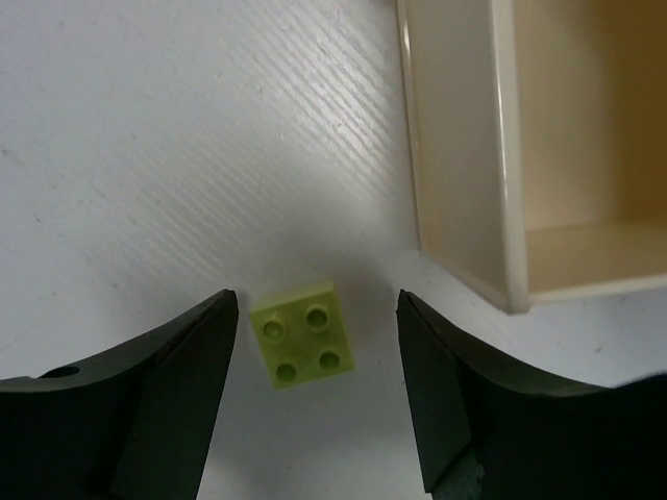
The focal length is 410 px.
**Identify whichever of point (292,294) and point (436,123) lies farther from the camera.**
Point (292,294) is deeper.

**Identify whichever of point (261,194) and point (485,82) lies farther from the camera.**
Point (261,194) is deeper.

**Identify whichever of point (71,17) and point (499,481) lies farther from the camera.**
Point (71,17) is deeper.

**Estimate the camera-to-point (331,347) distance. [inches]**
Estimated at 5.7 inches.

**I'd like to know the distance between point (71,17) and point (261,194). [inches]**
They're about 3.6 inches apart.

